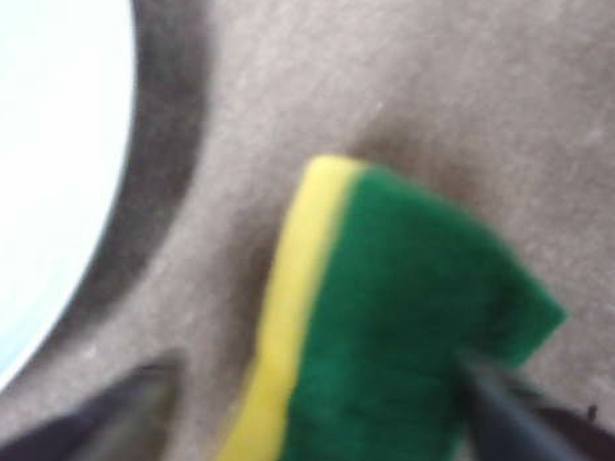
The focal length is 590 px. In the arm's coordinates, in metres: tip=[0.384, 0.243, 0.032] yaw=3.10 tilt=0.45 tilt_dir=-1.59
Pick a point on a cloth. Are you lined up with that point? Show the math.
Cloth: at (385, 394)
Where the gripper would land: (322, 361)
Gap right in the image ≈ 0.014 m
Gap up in the image ≈ -0.007 m
Image right, in the arm's axes = (cos(yaw), sin(yaw)) = (cos(3.10), sin(3.10)) = (-0.999, 0.042)
Image up, in the arm's axes = (-sin(yaw), cos(yaw)) = (-0.042, -0.999)
Move = gap right * image right + gap up * image up = 0.014 * (-0.999, 0.042) + (-0.007) * (-0.042, -0.999) = (-0.014, 0.008) m
New position = tip + move = (0.384, 0.243) + (-0.014, 0.008) = (0.370, 0.251) m
Distance to move = sqrt((-0.014)^2 + 0.008^2) = 0.016 m
Lined up (within 0.02 m)? 0.016 < 0.02, so yes
